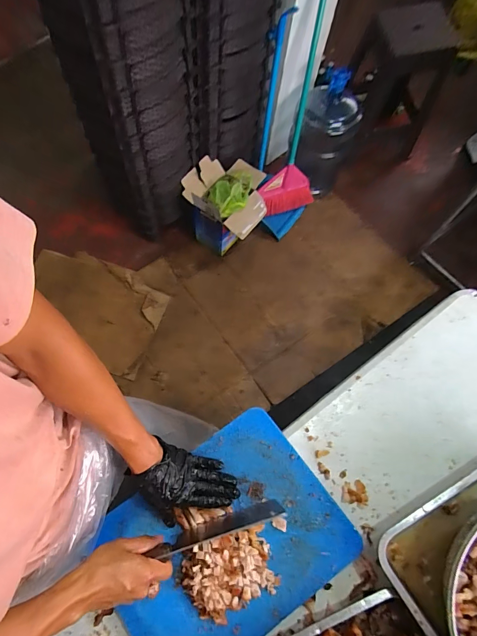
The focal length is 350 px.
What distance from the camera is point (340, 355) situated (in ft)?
4.744

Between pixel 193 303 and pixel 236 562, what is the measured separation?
1.100 m

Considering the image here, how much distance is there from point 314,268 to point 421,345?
0.897 m

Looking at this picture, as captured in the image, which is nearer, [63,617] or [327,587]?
[63,617]

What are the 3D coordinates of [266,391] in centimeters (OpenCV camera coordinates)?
(9.9, 30.0, 136.1)

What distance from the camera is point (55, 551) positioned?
1.303 ft

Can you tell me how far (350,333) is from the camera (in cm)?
148.5

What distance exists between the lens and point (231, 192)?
4.747ft

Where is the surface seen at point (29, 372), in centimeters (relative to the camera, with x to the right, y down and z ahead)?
(-23.5, 6.3, 35.6)

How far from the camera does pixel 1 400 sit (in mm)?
284

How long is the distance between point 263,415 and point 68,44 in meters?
1.035

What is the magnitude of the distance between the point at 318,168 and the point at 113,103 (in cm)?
96.9

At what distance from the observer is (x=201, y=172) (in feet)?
4.860

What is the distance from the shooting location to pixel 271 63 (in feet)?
4.384

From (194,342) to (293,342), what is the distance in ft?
1.318

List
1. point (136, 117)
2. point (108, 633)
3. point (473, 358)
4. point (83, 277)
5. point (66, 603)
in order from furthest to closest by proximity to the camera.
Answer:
1. point (83, 277)
2. point (136, 117)
3. point (473, 358)
4. point (108, 633)
5. point (66, 603)

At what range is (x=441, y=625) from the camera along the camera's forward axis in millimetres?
522

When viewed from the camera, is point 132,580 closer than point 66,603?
No

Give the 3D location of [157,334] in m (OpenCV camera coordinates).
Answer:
(-0.355, 0.083, 1.443)

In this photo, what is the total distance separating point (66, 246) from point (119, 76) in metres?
0.931

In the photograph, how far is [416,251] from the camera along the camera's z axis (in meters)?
1.576

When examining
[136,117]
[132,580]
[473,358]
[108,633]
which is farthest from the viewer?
[136,117]

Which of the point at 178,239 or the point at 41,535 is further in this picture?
the point at 178,239
